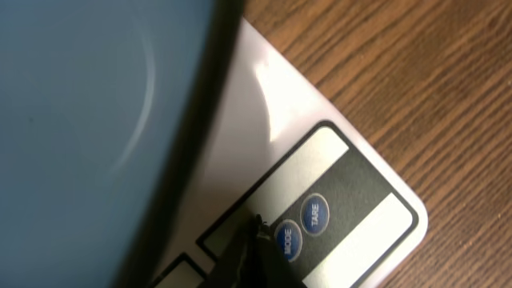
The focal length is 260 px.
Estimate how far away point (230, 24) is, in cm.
10.1
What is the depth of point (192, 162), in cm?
9.8
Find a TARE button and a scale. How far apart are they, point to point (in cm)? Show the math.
TARE button: at (315, 207), depth ≈ 9.8 cm
Scale: at (292, 169), depth ≈ 9.8 cm
Gap in the image plane ≈ 1.7 cm
Depth gap = 9.8 - 9.8 = 0.0 cm
Straight-line distance = sqrt(gap in the image plane^2 + depth gap^2) = sqrt(1.7^2 + 0.0^2) = 1.7 cm
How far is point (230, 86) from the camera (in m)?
0.10
